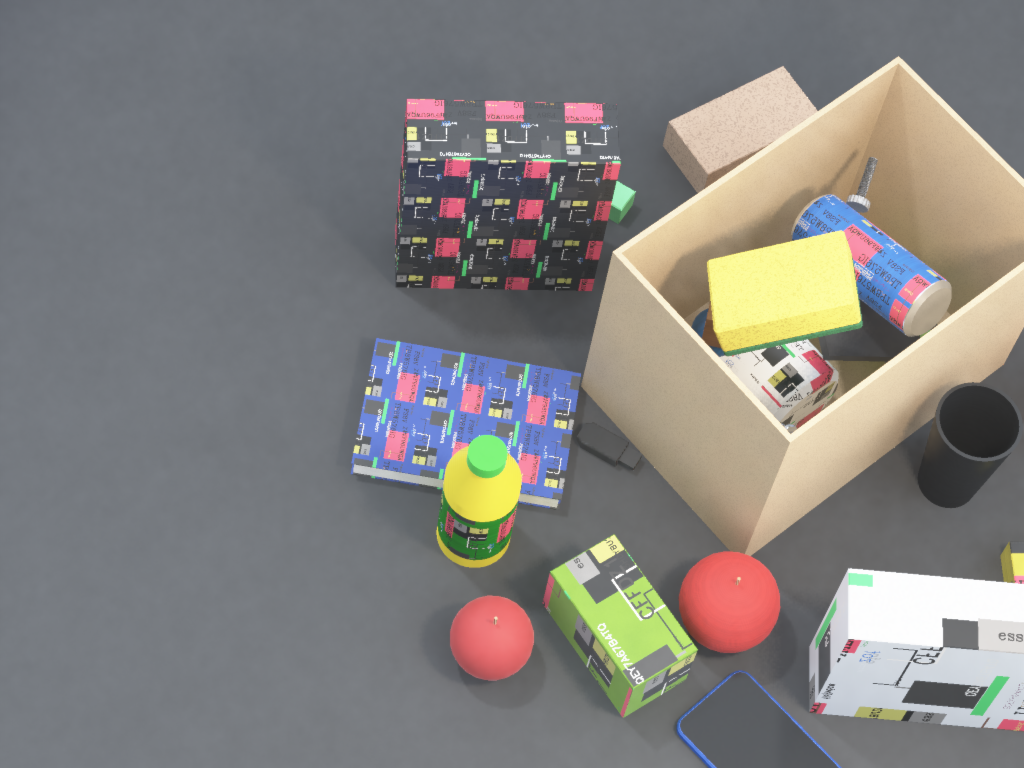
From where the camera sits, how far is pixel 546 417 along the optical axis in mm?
2112

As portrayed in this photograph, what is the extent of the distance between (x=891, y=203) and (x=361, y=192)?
17.65 inches

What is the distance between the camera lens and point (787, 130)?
2238 millimetres

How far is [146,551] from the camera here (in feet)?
6.727

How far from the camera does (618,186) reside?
2.216m

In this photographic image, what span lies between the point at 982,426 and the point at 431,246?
46.8 centimetres

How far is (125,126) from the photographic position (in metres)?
2.230

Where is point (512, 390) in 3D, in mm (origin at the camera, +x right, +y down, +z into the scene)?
(0, 5, 2121)

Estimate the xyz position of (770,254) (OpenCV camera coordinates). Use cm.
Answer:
(19.8, -9.9, 199.2)

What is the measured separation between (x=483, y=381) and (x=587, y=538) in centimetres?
15.5

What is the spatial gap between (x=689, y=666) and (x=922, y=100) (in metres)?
0.483

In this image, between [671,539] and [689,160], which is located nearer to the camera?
[671,539]

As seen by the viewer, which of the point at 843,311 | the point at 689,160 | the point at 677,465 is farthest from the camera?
the point at 689,160

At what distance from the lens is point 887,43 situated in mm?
2338

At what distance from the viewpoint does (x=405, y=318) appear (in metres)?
2.166

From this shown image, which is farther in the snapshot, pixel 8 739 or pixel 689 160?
pixel 689 160

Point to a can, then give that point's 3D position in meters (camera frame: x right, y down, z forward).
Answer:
(880, 267), at (0.289, -0.091, 2.039)

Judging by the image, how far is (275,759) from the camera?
1.981 metres
